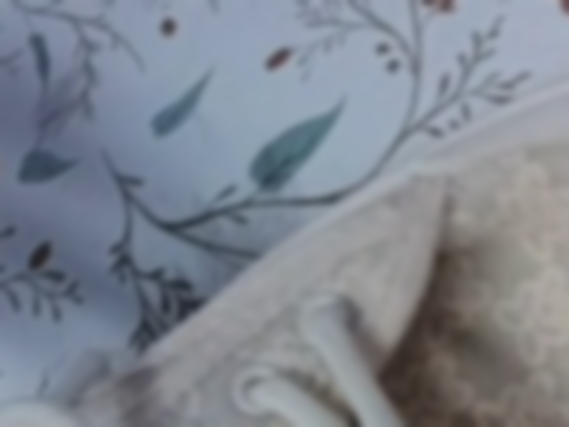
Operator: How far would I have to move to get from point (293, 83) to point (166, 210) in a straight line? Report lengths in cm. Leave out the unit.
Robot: 5.0
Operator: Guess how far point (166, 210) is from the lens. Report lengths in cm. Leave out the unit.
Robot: 21.2
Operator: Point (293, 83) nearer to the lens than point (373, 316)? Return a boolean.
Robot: False
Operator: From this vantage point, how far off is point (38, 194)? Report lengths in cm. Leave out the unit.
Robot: 24.7
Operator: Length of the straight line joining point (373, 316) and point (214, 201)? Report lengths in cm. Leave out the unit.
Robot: 9.8
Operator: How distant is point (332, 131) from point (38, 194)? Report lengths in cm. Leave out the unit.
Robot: 11.2
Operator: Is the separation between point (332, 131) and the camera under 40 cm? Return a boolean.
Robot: True
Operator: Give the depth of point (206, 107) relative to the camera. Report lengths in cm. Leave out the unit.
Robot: 21.7
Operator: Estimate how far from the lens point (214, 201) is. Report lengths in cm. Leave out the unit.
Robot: 20.4
